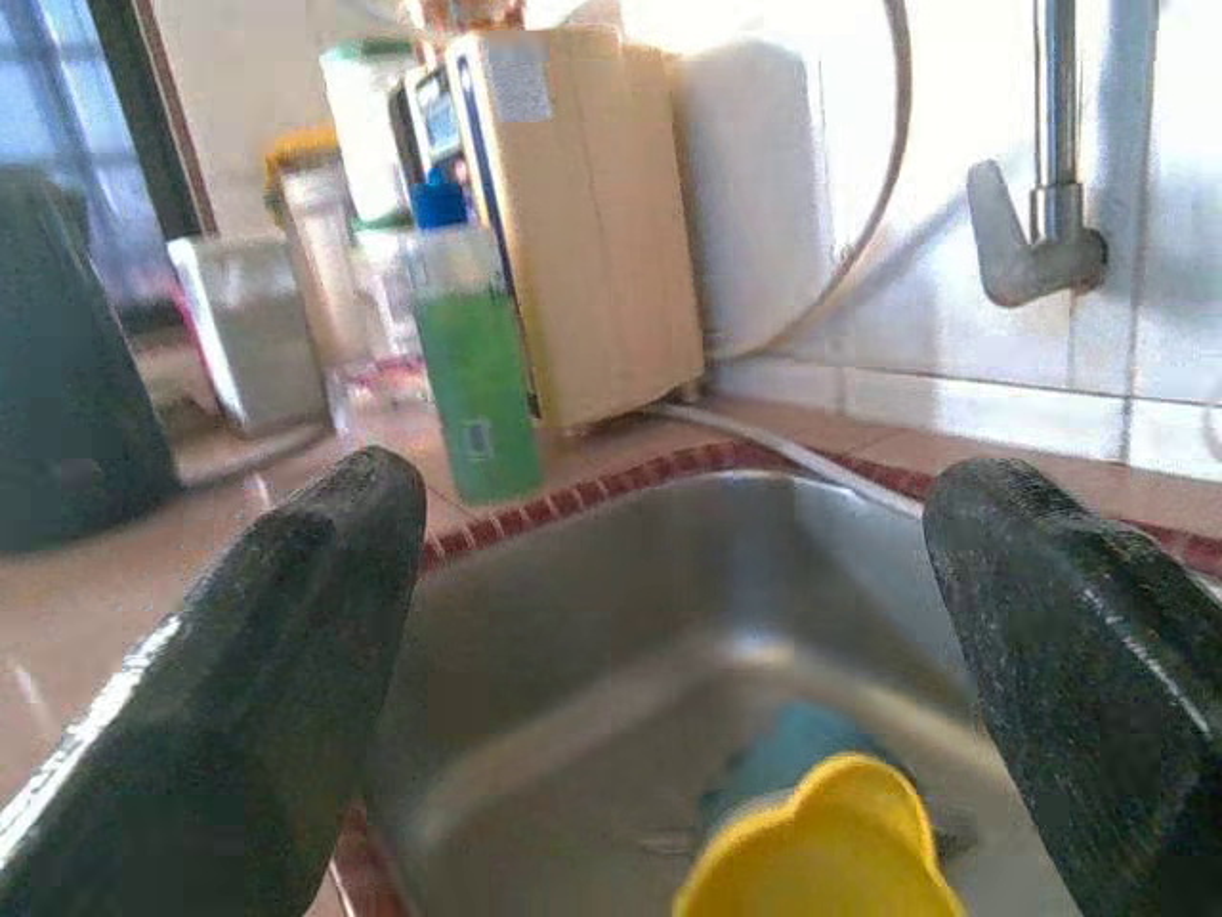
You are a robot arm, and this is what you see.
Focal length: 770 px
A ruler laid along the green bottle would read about 20 centimeters.
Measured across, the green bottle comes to 6 centimeters.
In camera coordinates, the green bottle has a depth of 46 centimeters.
